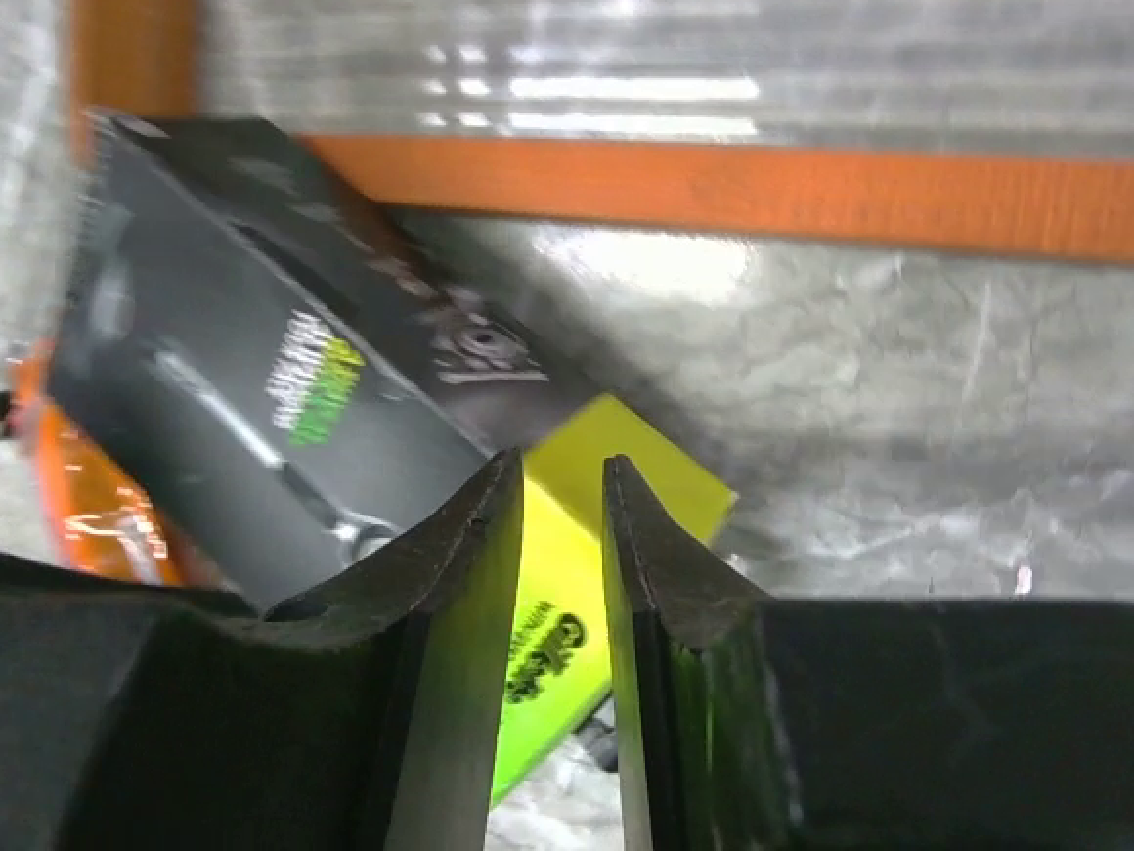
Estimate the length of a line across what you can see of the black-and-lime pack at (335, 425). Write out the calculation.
Physical size ≈ 10.2 cm
Edges: (221, 568), (449, 285)
Apparent size = √((449 − 221)² + (568 − 285)²) = 363 px
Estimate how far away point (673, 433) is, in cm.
22.2
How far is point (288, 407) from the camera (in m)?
0.187
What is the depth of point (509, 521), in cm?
13.5
